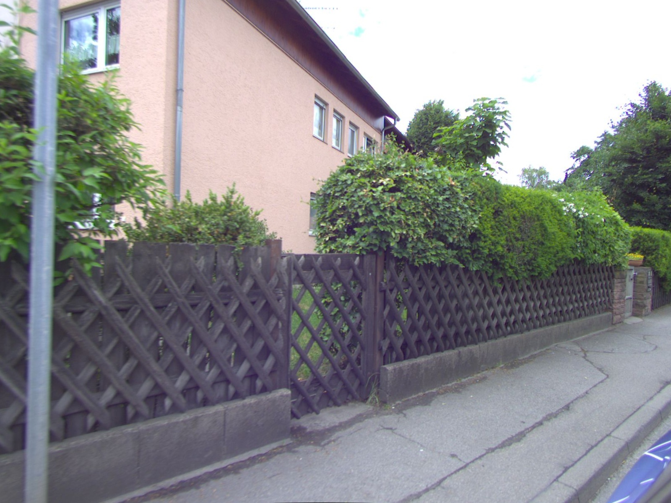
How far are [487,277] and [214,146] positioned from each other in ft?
17.7

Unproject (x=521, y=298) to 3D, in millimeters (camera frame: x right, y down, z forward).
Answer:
(2297, 562, 5234)

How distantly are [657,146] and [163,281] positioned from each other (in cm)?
1281

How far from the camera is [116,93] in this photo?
2.32m

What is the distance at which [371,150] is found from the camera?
3.99 m

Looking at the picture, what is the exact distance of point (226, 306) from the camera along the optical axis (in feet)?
18.3

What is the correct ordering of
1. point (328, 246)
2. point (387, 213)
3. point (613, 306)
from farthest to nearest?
point (613, 306) → point (328, 246) → point (387, 213)

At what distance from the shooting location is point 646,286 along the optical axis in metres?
8.87

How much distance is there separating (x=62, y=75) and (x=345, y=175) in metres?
2.34

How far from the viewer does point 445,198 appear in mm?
3993

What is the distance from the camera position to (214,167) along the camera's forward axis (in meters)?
7.68

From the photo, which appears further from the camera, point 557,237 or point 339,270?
point 557,237

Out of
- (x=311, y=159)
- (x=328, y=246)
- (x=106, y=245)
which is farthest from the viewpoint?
(x=311, y=159)

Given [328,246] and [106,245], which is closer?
[106,245]

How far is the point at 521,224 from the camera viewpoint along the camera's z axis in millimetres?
4712

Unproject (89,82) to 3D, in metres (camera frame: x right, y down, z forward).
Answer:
(-1.33, -0.88, 2.20)

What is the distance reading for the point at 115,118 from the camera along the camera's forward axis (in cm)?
233

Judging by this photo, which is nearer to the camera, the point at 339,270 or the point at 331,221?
the point at 339,270

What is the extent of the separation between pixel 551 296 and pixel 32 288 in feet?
19.2

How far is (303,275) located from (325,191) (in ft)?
3.95

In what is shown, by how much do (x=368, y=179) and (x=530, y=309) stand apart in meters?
3.06

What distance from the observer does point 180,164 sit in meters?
6.82

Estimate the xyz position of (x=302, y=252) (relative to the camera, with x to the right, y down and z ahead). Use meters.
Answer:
(-0.25, 0.00, 3.13)
